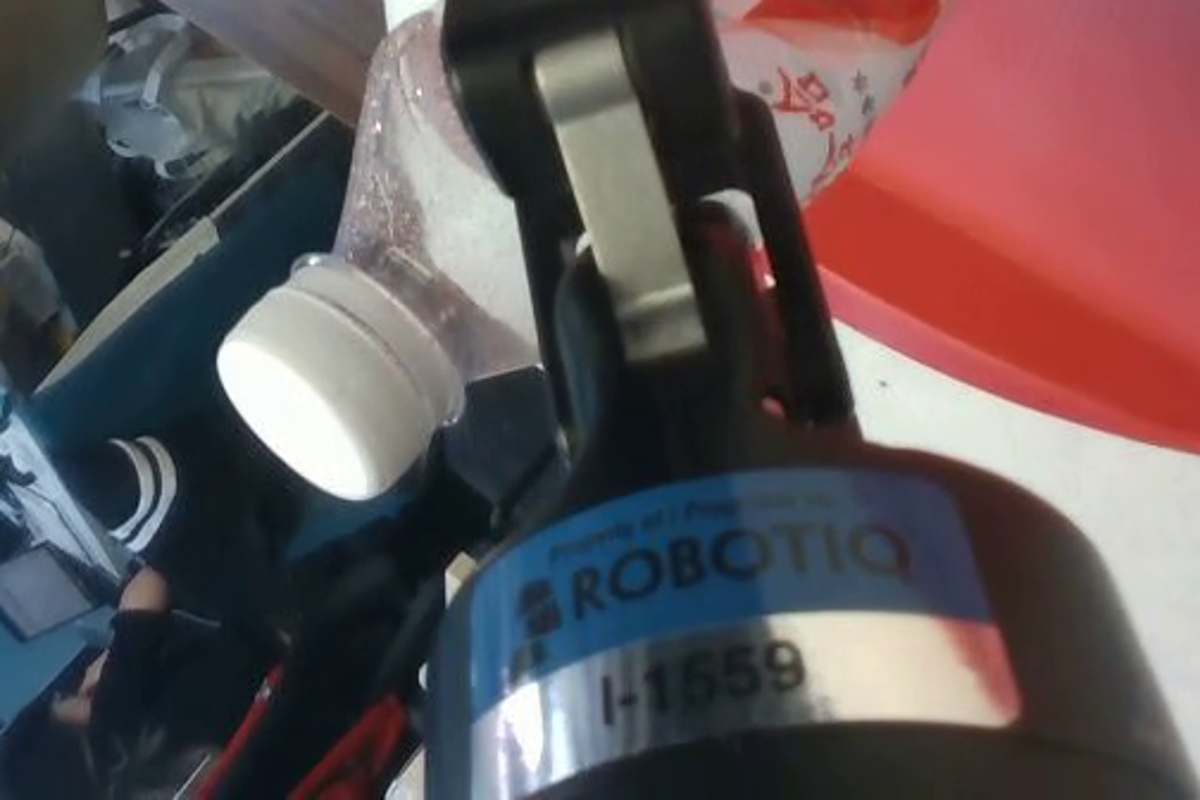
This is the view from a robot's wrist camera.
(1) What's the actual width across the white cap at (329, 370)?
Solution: 3.6 cm
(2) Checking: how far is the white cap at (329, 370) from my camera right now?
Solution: 22.1 cm
